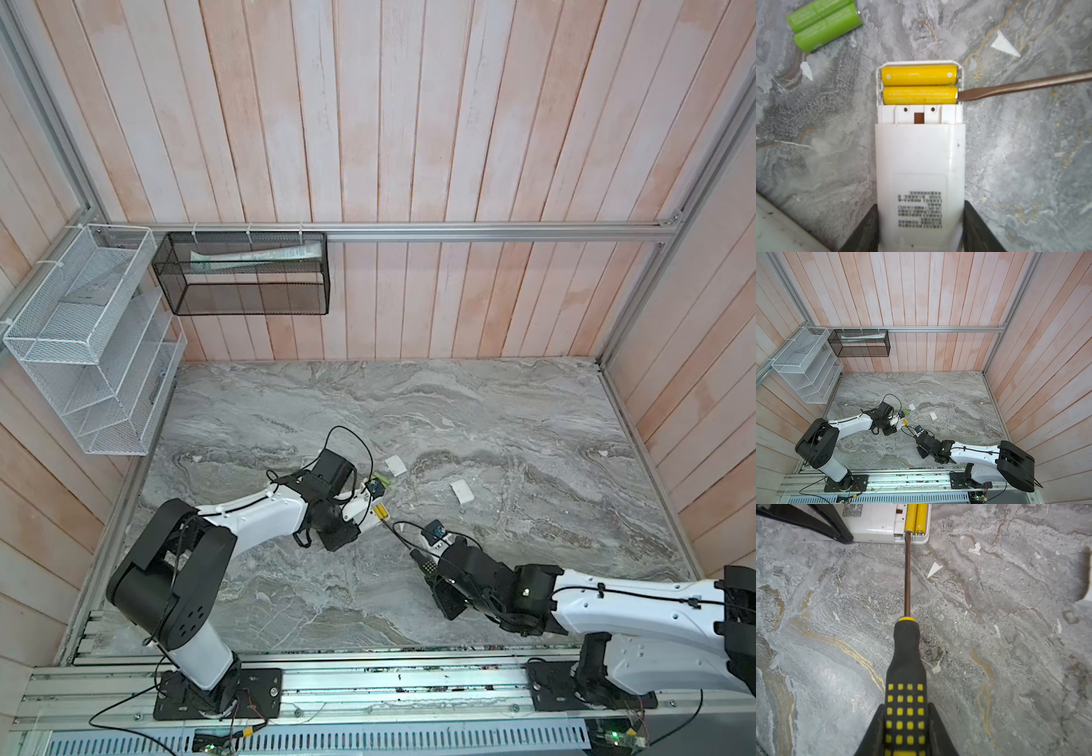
[request] Estimate the real-world distance between the spot at pixel column 1028, row 611 and the spot at pixel column 861, row 624. Answer in cm. Answer in JSON.
[reply] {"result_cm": 16.0}
[request] Estimate the real-world distance between the spot at pixel column 879, row 683 and the spot at pixel column 980, row 704. Answer in cm. Answer in JSON.
[reply] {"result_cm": 9.0}
[request] Estimate the real-world distance between the spot at pixel column 1050, row 700 and the spot at pixel column 941, row 688. Answer in cm. Answer in JSON.
[reply] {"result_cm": 9.0}
[request] Checking: how far is the spot at pixel column 941, row 688 from my camera right now? Answer in cm. Answer in JSON.
[reply] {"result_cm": 13.3}
[request] I'd like the distance from the camera to the spot at pixel column 1028, row 611. Answer in cm. Answer in JSON.
[reply] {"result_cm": 15.2}
[request] At what distance from the camera does the spot at pixel column 980, row 704 appear? Answer in cm. Answer in JSON.
[reply] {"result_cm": 13.3}
[request] What's the depth of the spot at pixel column 1050, row 700 in this frame? Answer in cm. Answer in JSON.
[reply] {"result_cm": 13.8}
[request] Need depth of the spot at pixel column 861, row 624 from the camera. Answer in cm. Answer in JSON.
[reply] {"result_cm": 13.9}
